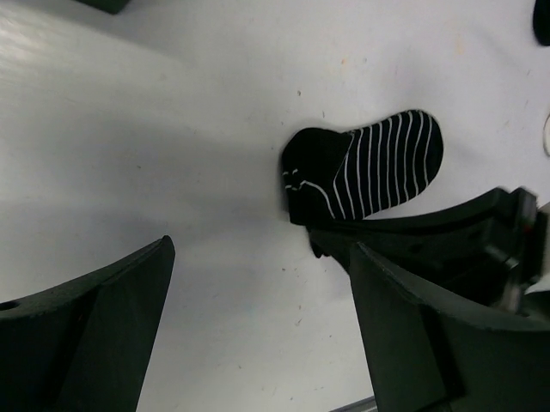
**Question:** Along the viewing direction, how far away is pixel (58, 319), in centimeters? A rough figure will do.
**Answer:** Depth: 7 centimeters.

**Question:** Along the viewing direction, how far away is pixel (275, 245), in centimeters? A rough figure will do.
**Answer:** Depth: 24 centimeters.

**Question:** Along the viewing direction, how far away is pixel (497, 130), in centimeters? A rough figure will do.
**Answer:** Depth: 38 centimeters.

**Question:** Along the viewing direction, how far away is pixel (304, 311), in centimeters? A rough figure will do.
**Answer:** Depth: 28 centimeters.

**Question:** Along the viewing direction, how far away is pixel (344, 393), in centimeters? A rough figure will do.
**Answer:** Depth: 35 centimeters.

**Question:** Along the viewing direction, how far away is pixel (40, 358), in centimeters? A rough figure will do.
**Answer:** Depth: 7 centimeters.

